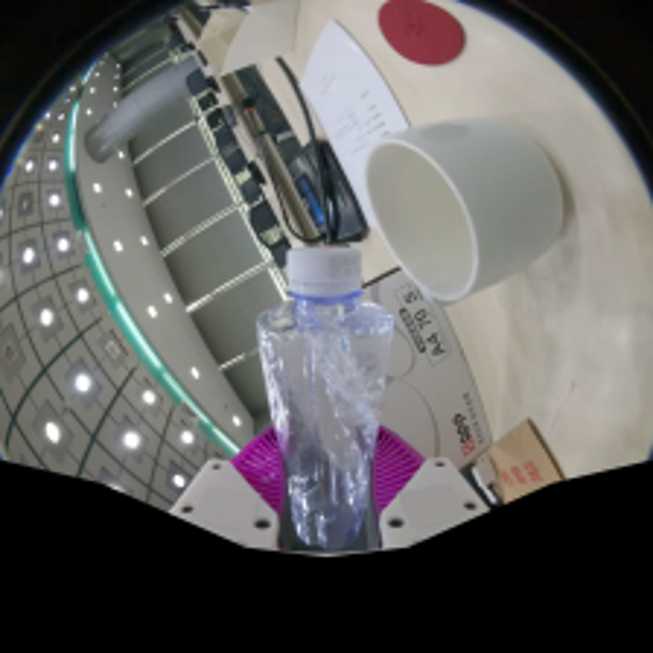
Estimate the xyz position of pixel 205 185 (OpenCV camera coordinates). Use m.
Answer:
(-2.579, -2.947, 4.301)

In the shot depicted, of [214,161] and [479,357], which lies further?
[214,161]

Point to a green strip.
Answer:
[103,278]

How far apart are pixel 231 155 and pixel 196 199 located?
118.6 centimetres

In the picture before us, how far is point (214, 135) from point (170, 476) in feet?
19.173

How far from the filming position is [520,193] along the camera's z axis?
0.223ft

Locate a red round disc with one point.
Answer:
(427, 30)

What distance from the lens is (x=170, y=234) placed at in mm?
4391

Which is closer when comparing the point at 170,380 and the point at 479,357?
the point at 479,357

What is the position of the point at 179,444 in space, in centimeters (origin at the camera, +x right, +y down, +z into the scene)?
(-183.8, 147.6, 248.5)

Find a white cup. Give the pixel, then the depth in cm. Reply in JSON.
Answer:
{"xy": [467, 199], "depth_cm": 6.8}

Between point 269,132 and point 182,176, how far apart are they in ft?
14.403

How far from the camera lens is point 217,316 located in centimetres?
491.3

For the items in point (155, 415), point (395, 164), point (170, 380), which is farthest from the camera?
point (170, 380)

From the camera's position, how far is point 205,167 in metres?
4.191

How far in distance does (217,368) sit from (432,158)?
5.452 meters

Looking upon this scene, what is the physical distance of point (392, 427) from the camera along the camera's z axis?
0.972 feet

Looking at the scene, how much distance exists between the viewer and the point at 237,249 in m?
4.718

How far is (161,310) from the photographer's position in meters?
3.655

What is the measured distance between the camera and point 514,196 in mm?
68
